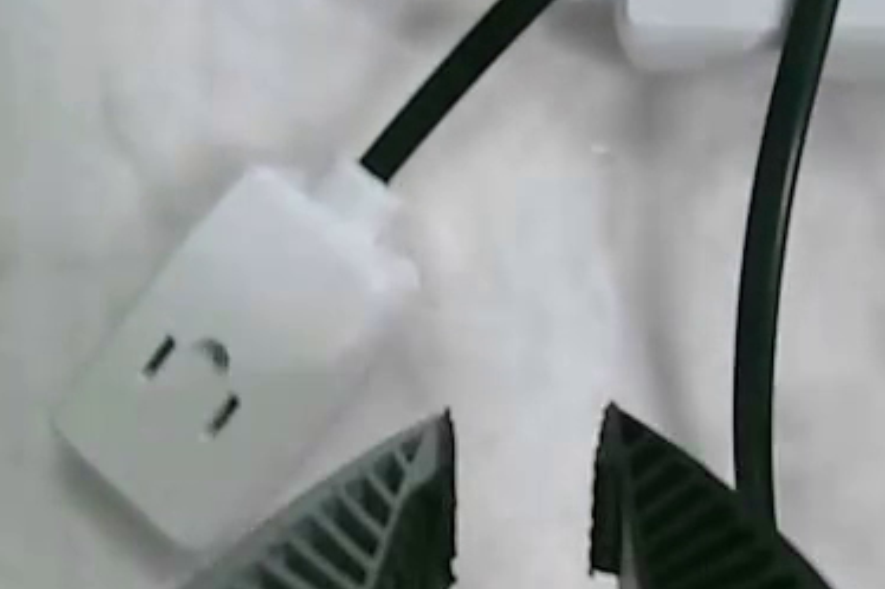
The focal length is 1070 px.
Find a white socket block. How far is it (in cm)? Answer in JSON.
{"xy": [261, 325], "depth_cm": 12.9}
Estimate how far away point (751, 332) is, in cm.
12.2
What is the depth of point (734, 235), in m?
0.14
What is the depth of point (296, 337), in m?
0.13
